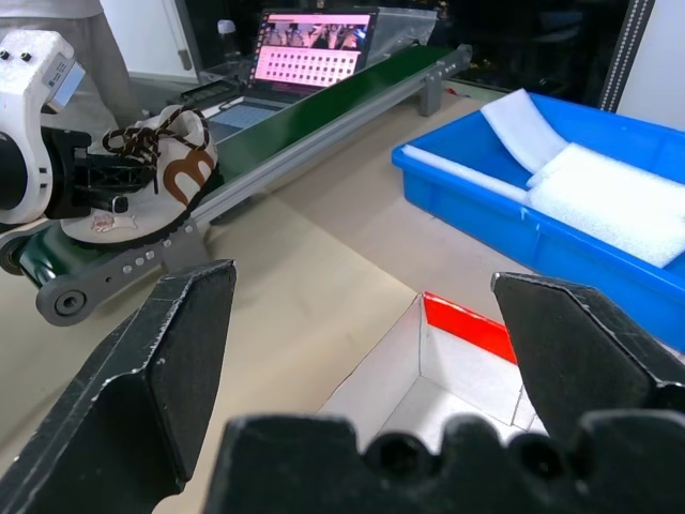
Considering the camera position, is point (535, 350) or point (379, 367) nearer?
point (535, 350)

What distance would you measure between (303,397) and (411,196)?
0.250 metres

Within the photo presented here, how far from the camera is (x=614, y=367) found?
6.4cm

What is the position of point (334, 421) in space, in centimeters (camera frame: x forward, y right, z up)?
(5.1, -0.1, -2.0)

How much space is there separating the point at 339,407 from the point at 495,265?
0.229 metres

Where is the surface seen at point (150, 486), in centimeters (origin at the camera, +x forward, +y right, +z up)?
(6.5, -2.9, -3.6)

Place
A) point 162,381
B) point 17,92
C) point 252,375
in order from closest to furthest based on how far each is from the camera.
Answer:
point 162,381 → point 17,92 → point 252,375

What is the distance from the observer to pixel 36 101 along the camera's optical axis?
0.232 meters

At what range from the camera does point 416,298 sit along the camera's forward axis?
244mm

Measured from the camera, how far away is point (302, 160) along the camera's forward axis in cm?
45.2

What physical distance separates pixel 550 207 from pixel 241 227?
313 mm

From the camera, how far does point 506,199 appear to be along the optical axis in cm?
35.3

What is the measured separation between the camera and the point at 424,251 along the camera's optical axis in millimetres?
405

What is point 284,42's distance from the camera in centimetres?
91.6

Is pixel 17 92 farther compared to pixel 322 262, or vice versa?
pixel 322 262

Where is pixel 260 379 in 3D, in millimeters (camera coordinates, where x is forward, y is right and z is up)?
(313, -58, -94)

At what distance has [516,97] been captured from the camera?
506mm

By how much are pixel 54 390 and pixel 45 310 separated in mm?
79

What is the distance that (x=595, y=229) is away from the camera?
0.366m

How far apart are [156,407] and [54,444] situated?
1.3cm

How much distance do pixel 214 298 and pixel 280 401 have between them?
23.2 cm

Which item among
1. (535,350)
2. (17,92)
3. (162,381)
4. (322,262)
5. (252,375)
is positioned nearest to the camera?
(162,381)

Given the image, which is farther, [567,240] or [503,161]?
[503,161]
